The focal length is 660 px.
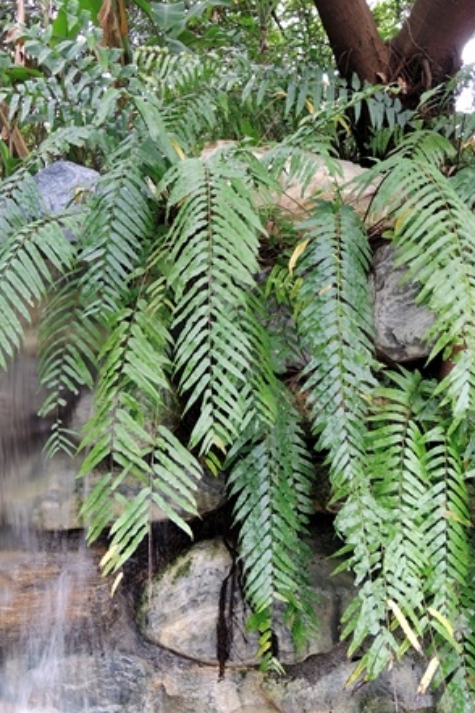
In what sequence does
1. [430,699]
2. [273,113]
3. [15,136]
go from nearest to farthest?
[430,699], [273,113], [15,136]

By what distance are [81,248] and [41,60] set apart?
52cm

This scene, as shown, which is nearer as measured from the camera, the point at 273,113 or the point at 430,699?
the point at 430,699

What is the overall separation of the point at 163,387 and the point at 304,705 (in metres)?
1.01

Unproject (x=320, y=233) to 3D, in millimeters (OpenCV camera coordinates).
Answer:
(203, -301, 1601)

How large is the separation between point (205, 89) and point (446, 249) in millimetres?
1031

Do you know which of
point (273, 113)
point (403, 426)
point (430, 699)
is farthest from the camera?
point (273, 113)

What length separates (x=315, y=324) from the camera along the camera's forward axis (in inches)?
60.0

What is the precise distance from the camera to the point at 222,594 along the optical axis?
1.86 meters

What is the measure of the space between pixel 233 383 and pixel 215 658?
874mm

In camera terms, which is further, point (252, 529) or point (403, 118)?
point (403, 118)

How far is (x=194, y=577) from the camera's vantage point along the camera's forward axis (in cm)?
189

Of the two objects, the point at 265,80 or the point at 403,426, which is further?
the point at 265,80

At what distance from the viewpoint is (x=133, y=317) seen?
1589 millimetres

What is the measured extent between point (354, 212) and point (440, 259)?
30 centimetres

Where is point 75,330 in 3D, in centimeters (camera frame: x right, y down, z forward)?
(-43, -7, 176)

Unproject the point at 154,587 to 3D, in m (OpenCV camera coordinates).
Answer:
(-0.23, 0.65, 1.92)

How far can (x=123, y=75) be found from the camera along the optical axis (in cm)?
181

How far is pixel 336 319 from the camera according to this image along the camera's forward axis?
4.93 ft

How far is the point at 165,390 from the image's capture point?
5.73ft

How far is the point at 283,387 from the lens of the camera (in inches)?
66.4

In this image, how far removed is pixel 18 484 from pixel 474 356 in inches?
50.1

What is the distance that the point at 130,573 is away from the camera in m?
1.98
